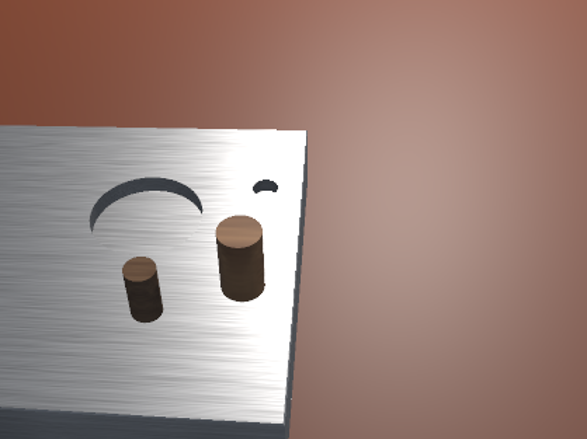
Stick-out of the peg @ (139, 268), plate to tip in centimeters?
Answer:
Roughly 2 cm.
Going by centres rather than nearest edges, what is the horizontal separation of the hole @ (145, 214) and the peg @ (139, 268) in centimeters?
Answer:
Roughly 5 cm.
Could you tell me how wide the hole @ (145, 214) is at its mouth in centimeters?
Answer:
Roughly 4 cm.
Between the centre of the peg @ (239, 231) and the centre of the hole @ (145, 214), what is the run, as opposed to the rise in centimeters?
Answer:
Roughly 5 cm.
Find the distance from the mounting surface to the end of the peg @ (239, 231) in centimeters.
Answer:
Roughly 3 cm.
